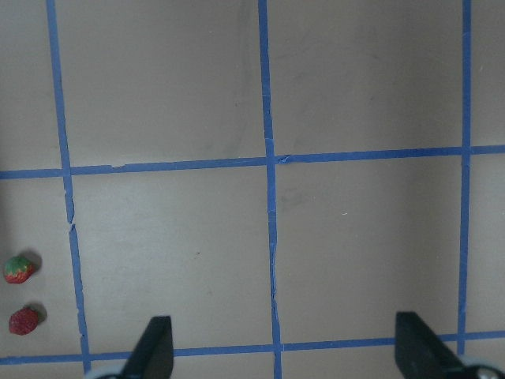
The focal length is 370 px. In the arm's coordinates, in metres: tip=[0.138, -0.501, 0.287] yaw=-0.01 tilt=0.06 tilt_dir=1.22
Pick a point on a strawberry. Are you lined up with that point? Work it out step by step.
Strawberry: pixel (18, 268)
Where the gripper would land: (262, 225)
Error right in the picture ≈ -0.290 m
Error up in the picture ≈ -0.042 m
Picture right, in the arm's axes = (cos(yaw), sin(yaw)) = (cos(-0.01), sin(-0.01)) = (1.000, -0.010)
Picture up, in the arm's axes = (-sin(yaw), cos(yaw)) = (0.010, 1.000)
Move = error right × picture right + error up × picture up = -0.290 × (1.000, -0.010) + (-0.042) × (0.010, 1.000) = (-0.290, -0.039) m
Target = tip + move = (0.138, -0.501) + (-0.290, -0.039) = (-0.152, -0.540) m
Distance to move = √((-0.290)² + (-0.039)²) = 0.293 m
Lined up (within 0.02 m)? 0.293 ≥ 0.02, so no
